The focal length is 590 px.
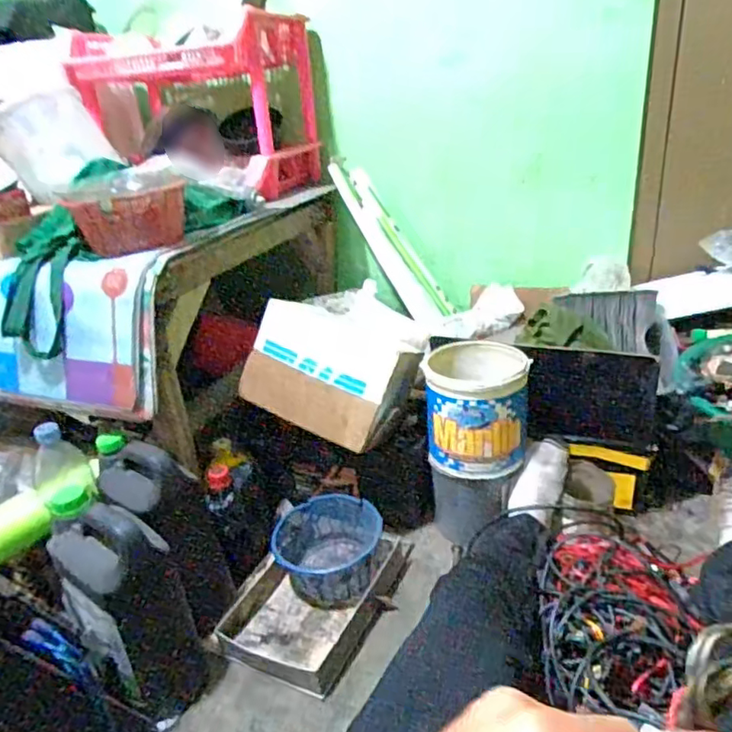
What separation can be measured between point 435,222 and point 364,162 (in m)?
0.221

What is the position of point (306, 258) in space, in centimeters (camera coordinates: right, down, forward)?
(-14.0, -25.3, 139.3)

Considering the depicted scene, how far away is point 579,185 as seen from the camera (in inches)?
50.91

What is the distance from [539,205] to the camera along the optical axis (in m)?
1.340

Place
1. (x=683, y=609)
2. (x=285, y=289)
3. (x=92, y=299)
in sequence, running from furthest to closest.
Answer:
(x=285, y=289)
(x=92, y=299)
(x=683, y=609)

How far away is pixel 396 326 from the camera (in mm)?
1396

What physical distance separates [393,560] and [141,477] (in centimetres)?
45.7

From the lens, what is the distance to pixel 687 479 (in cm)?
114.6

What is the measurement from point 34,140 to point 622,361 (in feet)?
3.778

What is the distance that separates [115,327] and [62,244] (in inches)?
6.68

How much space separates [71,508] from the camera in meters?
0.831

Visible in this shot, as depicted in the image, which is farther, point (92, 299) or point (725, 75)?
point (725, 75)

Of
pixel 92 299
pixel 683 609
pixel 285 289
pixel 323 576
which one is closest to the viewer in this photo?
pixel 683 609

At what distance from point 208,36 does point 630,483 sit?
3.790 feet

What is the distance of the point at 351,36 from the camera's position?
1294 mm

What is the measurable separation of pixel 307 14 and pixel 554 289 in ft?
2.658

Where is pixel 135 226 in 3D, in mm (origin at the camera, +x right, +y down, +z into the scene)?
(-348, -211, 889)

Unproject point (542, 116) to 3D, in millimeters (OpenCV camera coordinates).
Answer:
(378, -535, 1264)

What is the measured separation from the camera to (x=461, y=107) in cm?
131.5

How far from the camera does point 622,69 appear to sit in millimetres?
1178

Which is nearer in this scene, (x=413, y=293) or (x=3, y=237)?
(x=3, y=237)

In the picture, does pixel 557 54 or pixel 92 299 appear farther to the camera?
pixel 557 54

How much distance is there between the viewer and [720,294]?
1.165m
